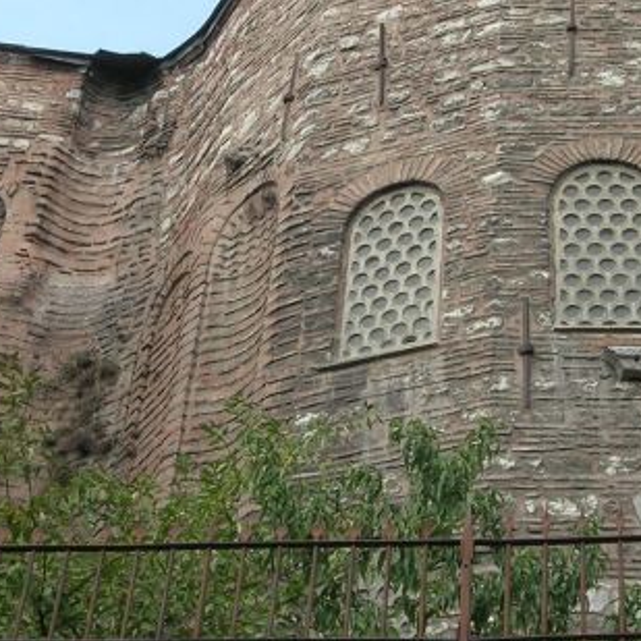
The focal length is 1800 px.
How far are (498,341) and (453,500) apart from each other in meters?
3.05

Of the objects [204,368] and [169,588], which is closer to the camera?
[169,588]

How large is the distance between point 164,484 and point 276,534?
14.0ft

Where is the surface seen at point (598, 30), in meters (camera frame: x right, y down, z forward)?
(2.14, -2.23, 13.70)

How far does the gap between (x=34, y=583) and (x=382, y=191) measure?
5997mm

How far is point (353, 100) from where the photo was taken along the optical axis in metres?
14.0

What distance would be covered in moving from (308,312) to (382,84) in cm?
220

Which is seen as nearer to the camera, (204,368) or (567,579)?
(567,579)

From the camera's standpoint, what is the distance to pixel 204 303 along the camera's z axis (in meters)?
14.2

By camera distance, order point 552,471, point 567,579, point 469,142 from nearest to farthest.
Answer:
1. point 567,579
2. point 552,471
3. point 469,142

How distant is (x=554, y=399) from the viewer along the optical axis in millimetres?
11504

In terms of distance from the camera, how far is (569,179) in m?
12.8

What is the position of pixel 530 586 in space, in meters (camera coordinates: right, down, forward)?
(0.94, 1.19, 8.08)

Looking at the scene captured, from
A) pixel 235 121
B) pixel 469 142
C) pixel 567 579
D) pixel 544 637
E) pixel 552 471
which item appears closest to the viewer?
pixel 544 637

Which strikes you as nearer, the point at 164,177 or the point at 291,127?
the point at 291,127

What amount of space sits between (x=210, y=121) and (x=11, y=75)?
3.40 meters

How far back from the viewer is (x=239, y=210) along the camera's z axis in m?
14.6

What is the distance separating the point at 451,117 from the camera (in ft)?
43.8

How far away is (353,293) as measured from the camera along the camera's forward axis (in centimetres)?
1288

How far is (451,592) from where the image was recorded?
7.93 m

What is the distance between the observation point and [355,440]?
38.9 feet

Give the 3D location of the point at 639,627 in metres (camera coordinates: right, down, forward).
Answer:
(1.50, 1.44, 8.47)

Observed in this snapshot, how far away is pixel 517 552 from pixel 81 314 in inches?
342
